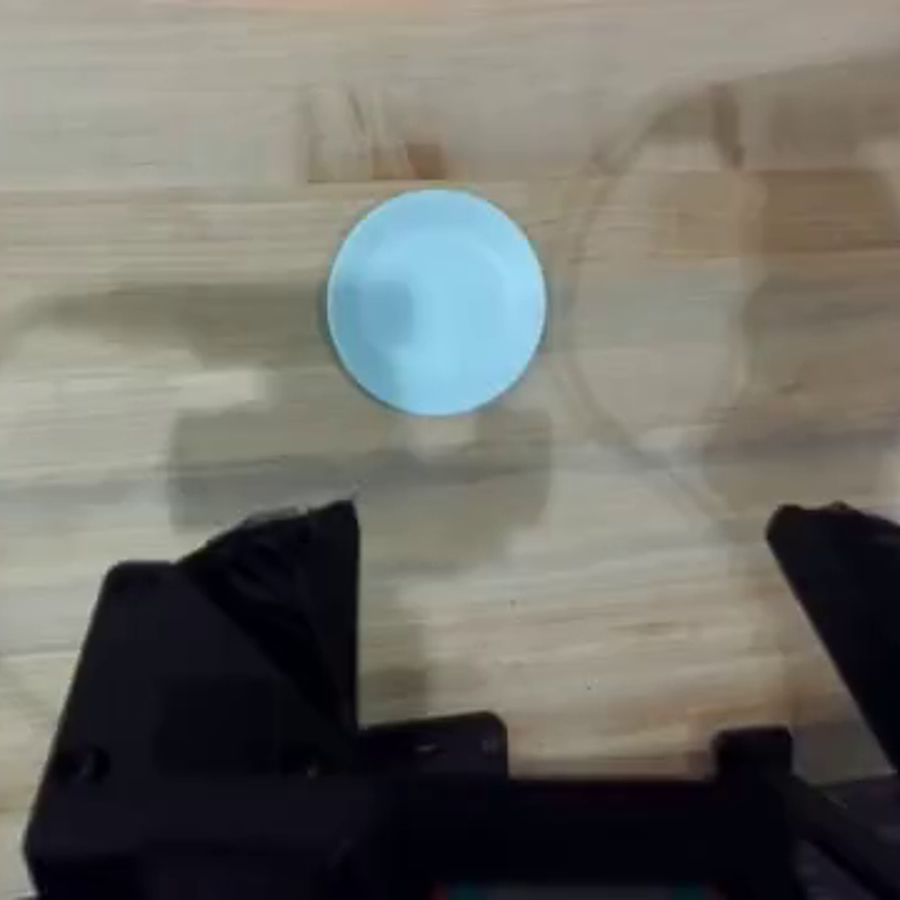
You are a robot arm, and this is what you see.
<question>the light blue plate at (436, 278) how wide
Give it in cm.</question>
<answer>11.3 centimeters</answer>
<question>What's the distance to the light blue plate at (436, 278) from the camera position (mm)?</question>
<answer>469 millimeters</answer>
